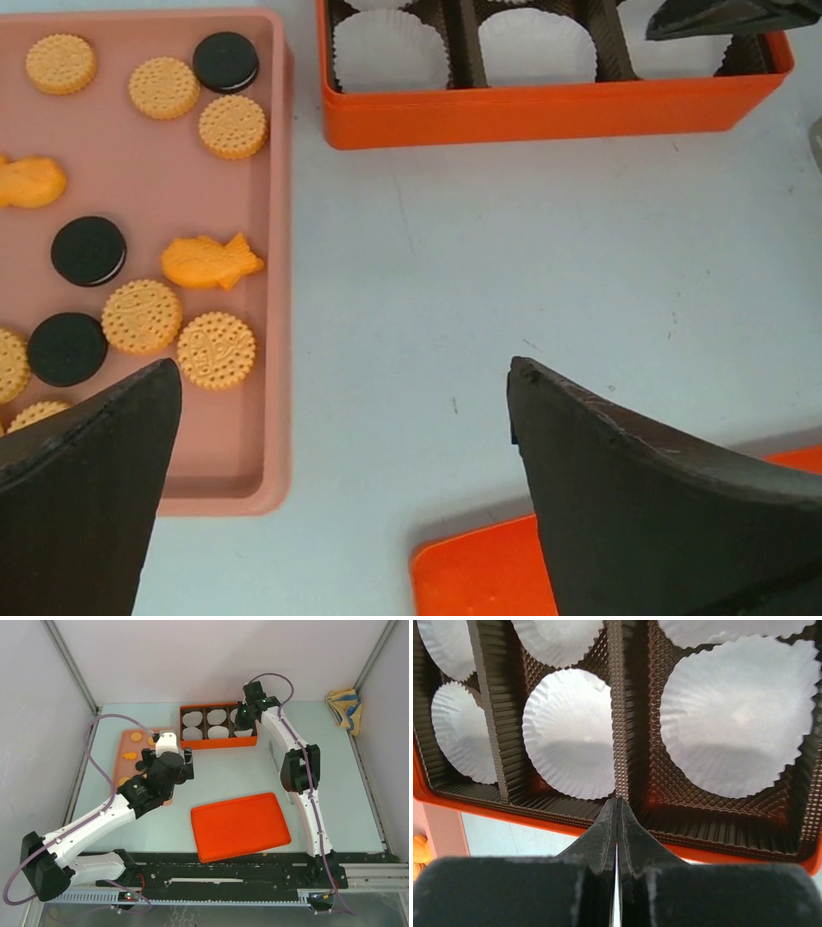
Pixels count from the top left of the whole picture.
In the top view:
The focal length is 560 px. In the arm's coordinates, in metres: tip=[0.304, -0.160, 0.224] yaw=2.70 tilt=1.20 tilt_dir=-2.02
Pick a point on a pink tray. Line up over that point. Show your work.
Pink tray: at (276, 187)
Spot straight below the gripper: (337, 441)
Error right in the image ≈ -0.041 m
Error up in the image ≈ 0.157 m
Image right, in the arm's axes = (cos(yaw), sin(yaw)) = (cos(2.70), sin(2.70)) = (-0.904, 0.427)
Image up, in the arm's axes = (-sin(yaw), cos(yaw)) = (-0.427, -0.904)
Move = error right × image right + error up × image up = -0.041 × (-0.904, 0.427) + 0.157 × (-0.427, -0.904) = (-0.030, -0.159) m
Target = tip + move = (0.304, -0.160) + (-0.030, -0.159) = (0.274, -0.319) m
Distance to move = √((-0.030)² + (-0.159)²) = 0.162 m
Lined up before the move (within 0.02 m)? 0.162 ≥ 0.02, so no
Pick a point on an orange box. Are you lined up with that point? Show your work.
Orange box: at (557, 112)
Spot straight below the gripper: (337, 441)
Error right in the image ≈ 0.149 m
Error up in the image ≈ 0.216 m
Image right, in the arm's axes = (cos(yaw), sin(yaw)) = (cos(2.70), sin(2.70)) = (-0.904, 0.427)
Image up, in the arm's axes = (-sin(yaw), cos(yaw)) = (-0.427, -0.904)
Move = error right × image right + error up × image up = 0.149 × (-0.904, 0.427) + 0.216 × (-0.427, -0.904) = (-0.227, -0.132) m
Target = tip + move = (0.304, -0.160) + (-0.227, -0.132) = (0.077, -0.292) m
Distance to move = √((-0.227)² + (-0.132)²) = 0.263 m
Lined up (within 0.02 m)? 0.263 ≥ 0.02, so no
